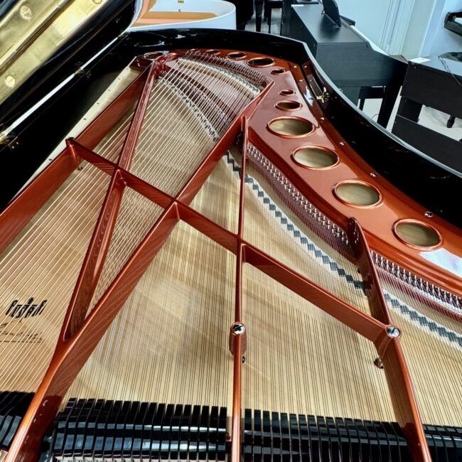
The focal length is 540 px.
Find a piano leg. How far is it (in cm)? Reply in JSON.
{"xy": [388, 103], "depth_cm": 412.0}
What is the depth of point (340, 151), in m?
2.344
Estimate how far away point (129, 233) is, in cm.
213.5
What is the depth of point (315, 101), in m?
2.746
